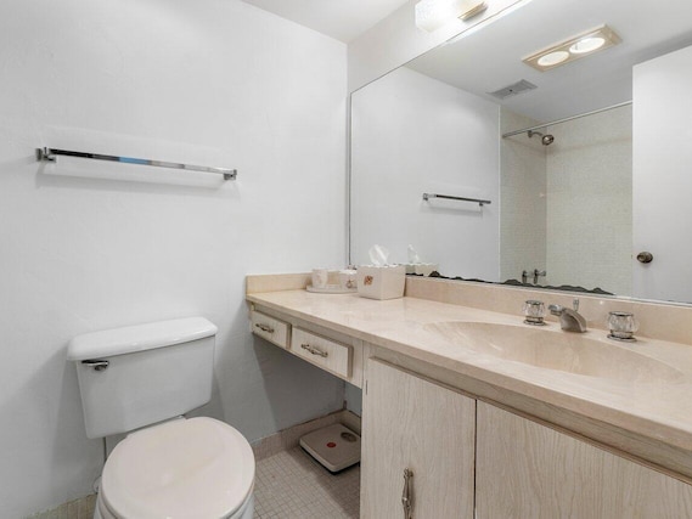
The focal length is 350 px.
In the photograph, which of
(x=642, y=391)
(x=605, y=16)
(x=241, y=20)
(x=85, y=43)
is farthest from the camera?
(x=241, y=20)

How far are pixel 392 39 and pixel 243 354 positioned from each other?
164 centimetres

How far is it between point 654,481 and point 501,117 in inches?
45.1

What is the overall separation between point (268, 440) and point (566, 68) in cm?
188

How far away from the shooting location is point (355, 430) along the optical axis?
1.84 meters

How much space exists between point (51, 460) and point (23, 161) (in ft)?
3.33

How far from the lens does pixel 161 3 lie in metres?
1.34

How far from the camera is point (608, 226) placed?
1004mm

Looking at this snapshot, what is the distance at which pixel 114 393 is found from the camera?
1082mm

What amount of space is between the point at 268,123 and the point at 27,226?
3.30 ft

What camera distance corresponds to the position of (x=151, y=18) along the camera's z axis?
1321mm

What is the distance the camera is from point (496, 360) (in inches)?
27.4

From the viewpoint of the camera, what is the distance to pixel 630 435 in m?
0.51

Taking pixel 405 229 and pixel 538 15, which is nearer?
pixel 538 15

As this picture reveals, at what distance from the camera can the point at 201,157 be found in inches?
56.9

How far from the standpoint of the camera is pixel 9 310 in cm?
110

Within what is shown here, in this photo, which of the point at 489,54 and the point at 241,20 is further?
the point at 241,20

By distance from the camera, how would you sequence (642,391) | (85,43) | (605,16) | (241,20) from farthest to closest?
(241,20) > (85,43) > (605,16) > (642,391)

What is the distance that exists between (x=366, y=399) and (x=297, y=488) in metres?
0.80

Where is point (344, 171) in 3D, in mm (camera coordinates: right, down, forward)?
(-7, -488, 1926)

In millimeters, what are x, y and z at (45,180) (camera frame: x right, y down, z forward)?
(-1007, -265, 1141)

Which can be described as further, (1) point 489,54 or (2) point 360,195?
(2) point 360,195

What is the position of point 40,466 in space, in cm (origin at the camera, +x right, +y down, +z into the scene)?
(-103, 70, 115)
